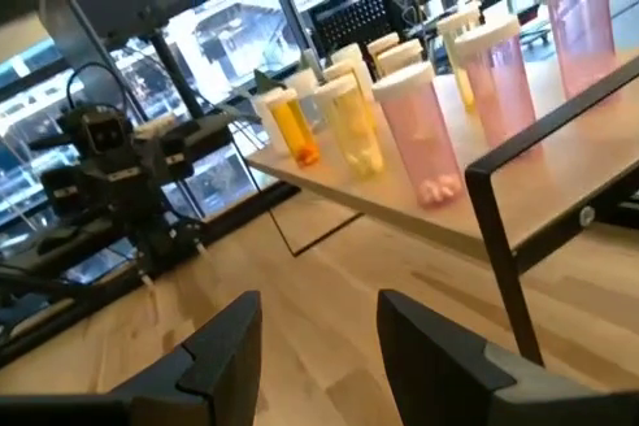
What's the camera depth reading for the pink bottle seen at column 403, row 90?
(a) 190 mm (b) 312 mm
(a) 190 mm

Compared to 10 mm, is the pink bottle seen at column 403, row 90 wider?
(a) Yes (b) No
(a) Yes

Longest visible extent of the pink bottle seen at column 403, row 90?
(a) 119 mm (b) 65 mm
(b) 65 mm

